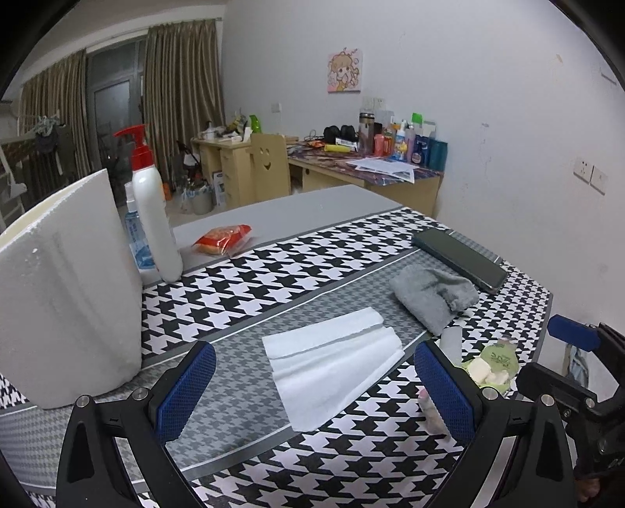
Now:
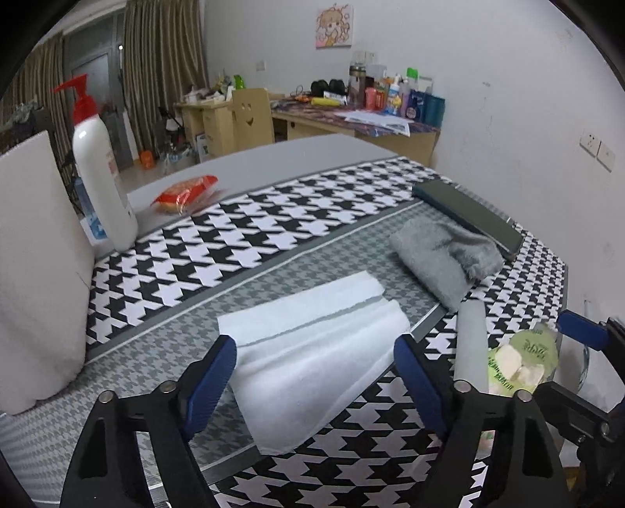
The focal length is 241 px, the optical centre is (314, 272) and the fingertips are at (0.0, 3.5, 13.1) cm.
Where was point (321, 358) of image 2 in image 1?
[337, 366]
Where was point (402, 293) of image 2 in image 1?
[398, 323]
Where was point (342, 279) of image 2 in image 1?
[353, 313]
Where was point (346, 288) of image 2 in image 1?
[356, 318]
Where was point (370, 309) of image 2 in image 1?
[373, 333]
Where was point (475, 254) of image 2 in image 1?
[455, 291]
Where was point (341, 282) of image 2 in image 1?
[352, 315]
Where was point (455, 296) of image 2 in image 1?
[438, 324]
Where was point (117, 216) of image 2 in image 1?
[168, 253]
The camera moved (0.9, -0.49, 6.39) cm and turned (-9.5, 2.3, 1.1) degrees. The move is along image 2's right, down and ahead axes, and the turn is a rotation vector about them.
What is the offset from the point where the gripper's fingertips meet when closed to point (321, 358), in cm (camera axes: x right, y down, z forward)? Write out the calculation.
In image 1: (337, 366)
Lens distortion: too large to triangulate
Depth ≈ 12.5 cm
Right of the camera = (x - centre x) * depth / focal length = (321 - 314) * 12.5 / 241 = 0.4 cm
Down from the camera = (y - centre y) * depth / focal length = (358 - 272) * 12.5 / 241 = 4.5 cm
From the fingertips = (right, down, depth) - fingertips = (0.4, 4.5, 12.5) - (0.0, 3.5, 13.1) = (0.4, 1.0, -0.6) cm
Between the fingers? yes
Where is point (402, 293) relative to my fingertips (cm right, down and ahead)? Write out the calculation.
In image 1: (398, 323)
Lens distortion: too large to triangulate
Depth ≈ 17.4 cm
Right of the camera ≈ 6.7 cm
Down from the camera ≈ 1.6 cm
From the fingertips = (right, down, depth) - fingertips = (6.7, 1.6, 17.4) - (0.0, 3.5, 13.1) = (6.7, -1.9, 4.3) cm
Between the fingers? no
